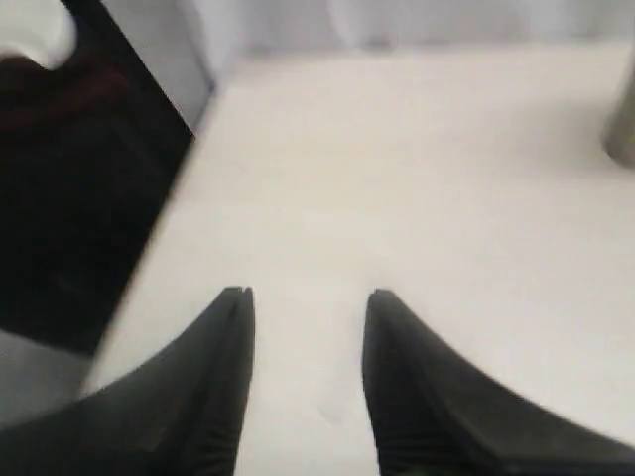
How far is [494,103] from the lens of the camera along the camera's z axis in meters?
0.44

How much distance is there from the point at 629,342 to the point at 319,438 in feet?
0.69

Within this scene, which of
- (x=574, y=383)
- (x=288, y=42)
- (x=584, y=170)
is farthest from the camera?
(x=288, y=42)

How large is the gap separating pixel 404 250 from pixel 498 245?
6.9 centimetres

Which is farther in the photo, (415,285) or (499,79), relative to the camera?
(499,79)

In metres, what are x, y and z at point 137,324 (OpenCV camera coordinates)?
(-0.143, 0.088, 0.396)

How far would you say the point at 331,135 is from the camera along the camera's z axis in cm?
46.0

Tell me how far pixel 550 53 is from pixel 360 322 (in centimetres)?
31.0

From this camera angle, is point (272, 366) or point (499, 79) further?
point (499, 79)

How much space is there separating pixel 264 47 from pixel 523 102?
10.55 inches

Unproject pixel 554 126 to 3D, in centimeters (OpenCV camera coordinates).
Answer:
(20.0, -7.5, 41.3)

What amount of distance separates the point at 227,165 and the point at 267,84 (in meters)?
0.11

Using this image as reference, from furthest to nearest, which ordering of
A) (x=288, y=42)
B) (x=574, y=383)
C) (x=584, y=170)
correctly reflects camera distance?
(x=288, y=42) > (x=584, y=170) > (x=574, y=383)

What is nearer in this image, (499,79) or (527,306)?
(527,306)

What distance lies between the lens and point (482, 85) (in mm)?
454

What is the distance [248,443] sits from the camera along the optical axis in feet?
1.09

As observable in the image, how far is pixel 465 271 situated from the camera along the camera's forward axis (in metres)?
0.36

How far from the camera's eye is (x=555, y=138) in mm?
407

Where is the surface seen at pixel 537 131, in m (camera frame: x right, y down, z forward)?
(0.187, -0.071, 0.414)

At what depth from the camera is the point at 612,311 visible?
1.074 ft

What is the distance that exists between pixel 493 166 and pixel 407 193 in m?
0.07

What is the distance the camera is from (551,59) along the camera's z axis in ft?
1.49

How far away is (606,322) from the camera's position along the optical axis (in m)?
0.33
